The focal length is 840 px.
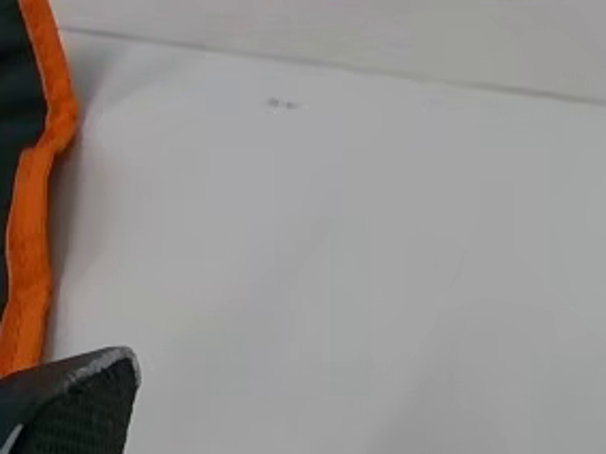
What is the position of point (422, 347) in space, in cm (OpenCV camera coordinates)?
(2.3, 2.3, 15.6)

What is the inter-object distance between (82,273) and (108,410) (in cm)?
11.6

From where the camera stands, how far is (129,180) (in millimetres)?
231

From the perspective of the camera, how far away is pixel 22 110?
269 mm

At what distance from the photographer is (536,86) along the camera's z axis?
0.219m

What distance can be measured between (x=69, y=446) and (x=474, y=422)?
81 mm

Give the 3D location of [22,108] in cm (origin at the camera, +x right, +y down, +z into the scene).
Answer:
(-8.7, -3.7, 26.9)

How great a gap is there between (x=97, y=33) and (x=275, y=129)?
4.56 inches

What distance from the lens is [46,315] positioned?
194mm

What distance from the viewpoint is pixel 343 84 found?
9.63 inches

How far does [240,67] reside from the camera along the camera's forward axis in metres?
0.268

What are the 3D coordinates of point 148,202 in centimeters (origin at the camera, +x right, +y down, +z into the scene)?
(-4.0, -0.6, 22.1)

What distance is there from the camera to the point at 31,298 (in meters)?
0.197

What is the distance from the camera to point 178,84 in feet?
0.884

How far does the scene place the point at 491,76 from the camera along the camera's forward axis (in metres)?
0.228

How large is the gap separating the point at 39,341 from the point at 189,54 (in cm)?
12.9
